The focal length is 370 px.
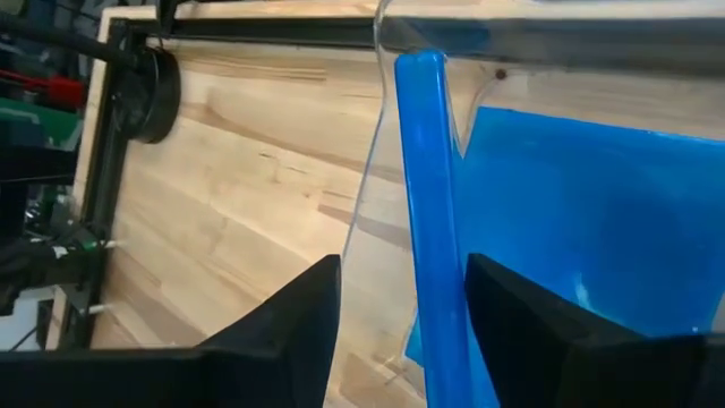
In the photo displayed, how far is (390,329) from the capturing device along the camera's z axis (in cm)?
27.5

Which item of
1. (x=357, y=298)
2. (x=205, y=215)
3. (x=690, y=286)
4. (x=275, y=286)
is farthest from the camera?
(x=205, y=215)

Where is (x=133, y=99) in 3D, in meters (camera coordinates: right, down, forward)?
(-0.310, -0.140, 0.477)

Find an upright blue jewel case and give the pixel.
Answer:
[436, 227]

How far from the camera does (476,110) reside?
24.4 cm

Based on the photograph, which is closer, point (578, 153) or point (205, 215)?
point (578, 153)

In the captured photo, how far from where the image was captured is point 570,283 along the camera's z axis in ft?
0.660

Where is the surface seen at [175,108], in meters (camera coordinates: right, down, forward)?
(-0.248, -0.125, 0.466)

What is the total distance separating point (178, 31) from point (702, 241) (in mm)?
545

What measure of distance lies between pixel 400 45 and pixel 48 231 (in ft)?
2.124

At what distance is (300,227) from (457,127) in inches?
6.48

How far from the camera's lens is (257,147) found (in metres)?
0.374

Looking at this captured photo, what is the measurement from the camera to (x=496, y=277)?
88 millimetres

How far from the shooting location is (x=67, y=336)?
589 millimetres

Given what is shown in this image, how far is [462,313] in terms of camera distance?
0.362 ft

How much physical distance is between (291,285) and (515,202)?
0.576 ft

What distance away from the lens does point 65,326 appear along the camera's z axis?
1.954 feet

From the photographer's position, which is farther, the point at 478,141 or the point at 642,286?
the point at 478,141
